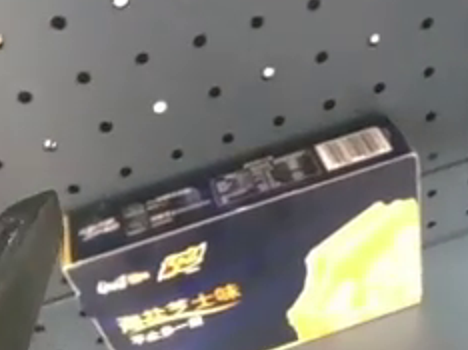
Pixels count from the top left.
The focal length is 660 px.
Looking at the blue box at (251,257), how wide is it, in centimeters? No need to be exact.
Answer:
11 cm
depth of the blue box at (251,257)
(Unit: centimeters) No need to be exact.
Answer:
32 cm
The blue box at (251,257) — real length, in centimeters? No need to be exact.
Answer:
17 cm
